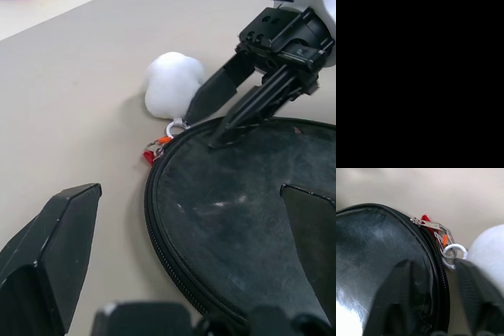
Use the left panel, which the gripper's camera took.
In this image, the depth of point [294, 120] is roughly 22 centimetres.
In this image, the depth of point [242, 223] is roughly 17 centimetres.
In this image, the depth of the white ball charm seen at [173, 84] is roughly 23 centimetres.
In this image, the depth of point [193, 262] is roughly 15 centimetres.
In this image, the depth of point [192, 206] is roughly 18 centimetres.
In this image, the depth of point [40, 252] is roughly 6 centimetres.
